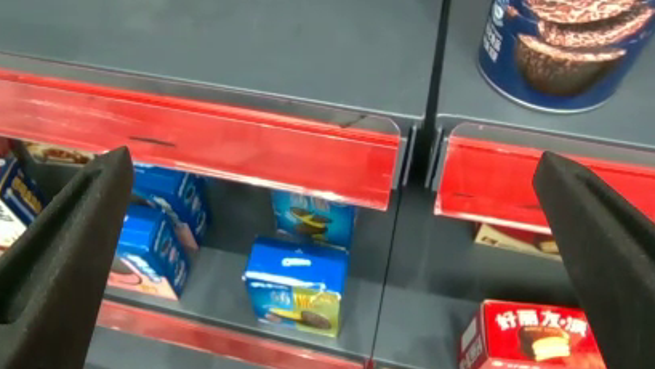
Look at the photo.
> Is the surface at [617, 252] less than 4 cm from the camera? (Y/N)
N
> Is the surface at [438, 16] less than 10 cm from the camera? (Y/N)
N
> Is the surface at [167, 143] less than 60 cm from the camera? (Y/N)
Y
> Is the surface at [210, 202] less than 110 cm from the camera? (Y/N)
Y
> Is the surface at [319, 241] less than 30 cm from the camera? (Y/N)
N
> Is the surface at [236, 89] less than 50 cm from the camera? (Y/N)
Y
